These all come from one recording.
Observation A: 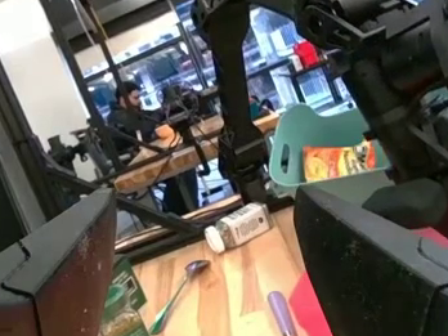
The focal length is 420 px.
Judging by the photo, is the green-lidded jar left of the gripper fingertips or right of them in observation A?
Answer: left
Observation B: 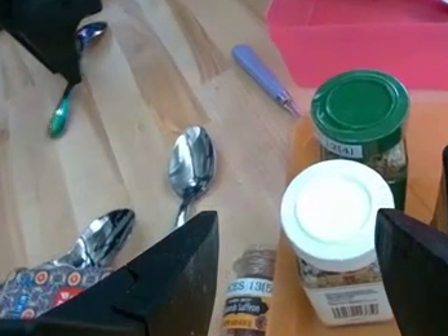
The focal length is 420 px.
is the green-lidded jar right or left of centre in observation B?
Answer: right
